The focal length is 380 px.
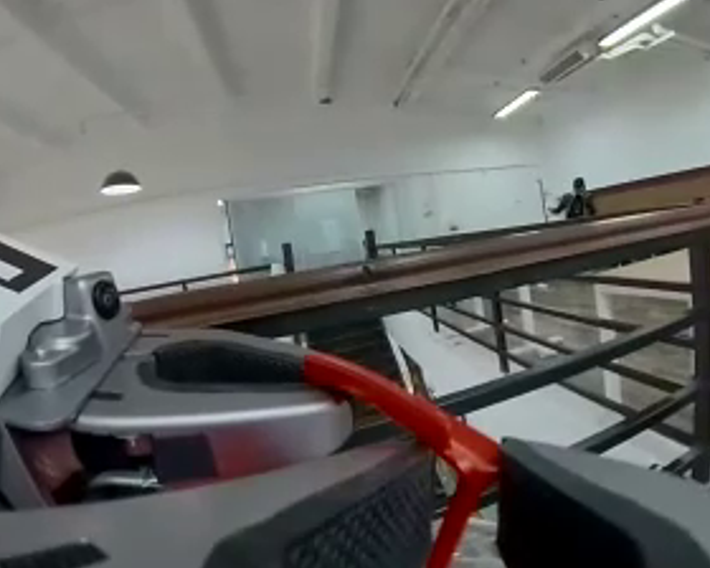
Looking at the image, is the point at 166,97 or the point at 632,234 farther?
the point at 166,97

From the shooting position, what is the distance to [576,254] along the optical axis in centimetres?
54.9

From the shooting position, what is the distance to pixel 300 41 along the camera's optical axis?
4.563 m

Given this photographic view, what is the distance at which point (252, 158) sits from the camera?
20.493 feet

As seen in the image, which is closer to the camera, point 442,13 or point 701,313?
point 701,313

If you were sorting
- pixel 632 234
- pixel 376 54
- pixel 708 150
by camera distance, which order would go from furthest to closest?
1. pixel 376 54
2. pixel 708 150
3. pixel 632 234

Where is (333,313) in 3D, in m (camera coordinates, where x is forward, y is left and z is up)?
(0.521, 0.029, -0.039)

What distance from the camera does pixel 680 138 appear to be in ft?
11.889

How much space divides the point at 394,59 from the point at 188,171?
145.61 inches

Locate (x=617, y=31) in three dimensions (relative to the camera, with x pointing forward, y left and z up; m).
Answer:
(2.824, -2.554, 2.630)

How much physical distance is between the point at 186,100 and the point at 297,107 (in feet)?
5.844

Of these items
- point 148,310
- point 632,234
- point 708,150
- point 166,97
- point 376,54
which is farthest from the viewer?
point 166,97

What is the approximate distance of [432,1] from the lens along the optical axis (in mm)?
3590

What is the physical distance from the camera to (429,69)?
189.03 inches

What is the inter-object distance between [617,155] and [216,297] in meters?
6.321

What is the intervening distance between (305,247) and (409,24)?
151.87 inches

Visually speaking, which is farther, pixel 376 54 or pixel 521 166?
pixel 521 166

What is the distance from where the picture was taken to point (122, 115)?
5.926m

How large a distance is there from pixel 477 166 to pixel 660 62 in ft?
11.312

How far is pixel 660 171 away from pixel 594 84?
1885 millimetres

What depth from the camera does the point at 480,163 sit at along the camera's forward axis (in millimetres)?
6363

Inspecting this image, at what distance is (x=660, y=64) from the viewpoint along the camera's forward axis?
3.546 meters

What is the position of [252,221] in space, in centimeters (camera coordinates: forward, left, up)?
(646.8, 172.1, 100.6)
